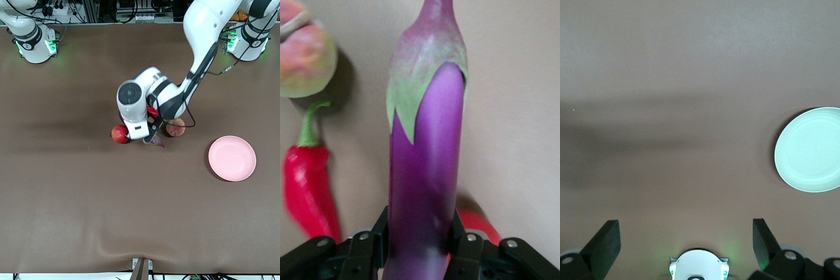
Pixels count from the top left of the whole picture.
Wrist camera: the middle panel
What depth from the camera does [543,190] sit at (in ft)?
0.694

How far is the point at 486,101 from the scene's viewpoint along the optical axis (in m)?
0.208

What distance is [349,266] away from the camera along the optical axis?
89mm

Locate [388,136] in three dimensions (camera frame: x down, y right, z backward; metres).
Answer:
(-0.003, -0.031, -0.229)

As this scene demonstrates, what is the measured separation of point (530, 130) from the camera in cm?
20.5

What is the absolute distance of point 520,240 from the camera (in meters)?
0.112

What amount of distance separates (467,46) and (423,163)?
0.482 ft

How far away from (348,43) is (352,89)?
0.044 metres

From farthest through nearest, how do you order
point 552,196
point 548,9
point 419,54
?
point 552,196, point 548,9, point 419,54

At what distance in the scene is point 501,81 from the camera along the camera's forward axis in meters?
0.203

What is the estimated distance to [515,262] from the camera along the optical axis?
0.310 ft

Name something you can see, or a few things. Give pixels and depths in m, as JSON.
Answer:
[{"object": "red chili pepper", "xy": [308, 189], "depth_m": 0.215}, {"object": "purple eggplant", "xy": [425, 175], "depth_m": 0.101}]

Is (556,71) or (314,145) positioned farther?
(314,145)

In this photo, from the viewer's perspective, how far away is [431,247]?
0.111 m

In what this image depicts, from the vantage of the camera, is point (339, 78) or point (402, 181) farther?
point (339, 78)

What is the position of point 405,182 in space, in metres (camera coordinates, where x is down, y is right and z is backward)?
(0.019, -0.007, -0.104)

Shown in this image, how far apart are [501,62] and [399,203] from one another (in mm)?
160

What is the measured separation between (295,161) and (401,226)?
0.473ft
